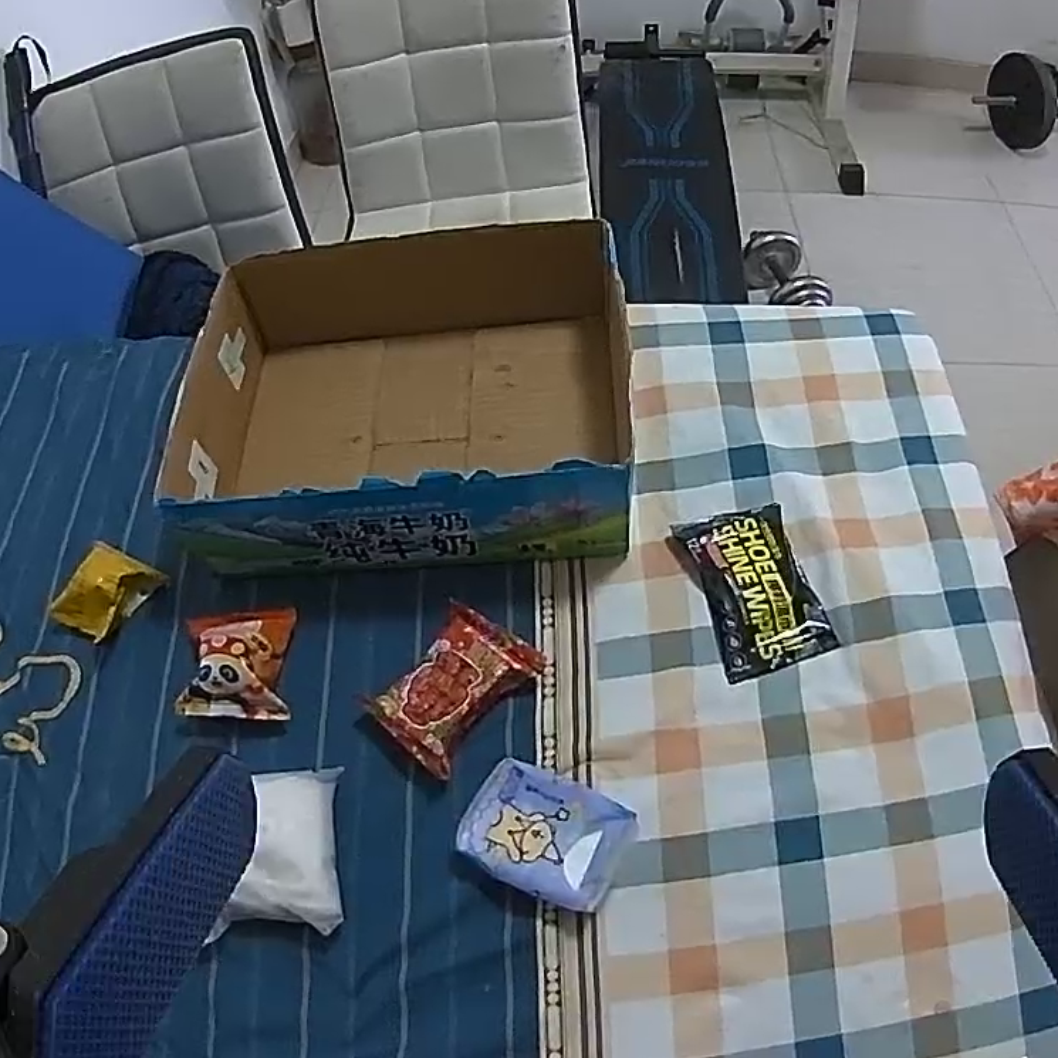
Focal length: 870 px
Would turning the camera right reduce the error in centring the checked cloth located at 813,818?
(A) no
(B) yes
(B)

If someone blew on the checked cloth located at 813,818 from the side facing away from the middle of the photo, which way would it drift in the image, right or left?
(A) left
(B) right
(A)

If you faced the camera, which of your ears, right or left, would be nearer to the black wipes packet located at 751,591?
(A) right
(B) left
(B)

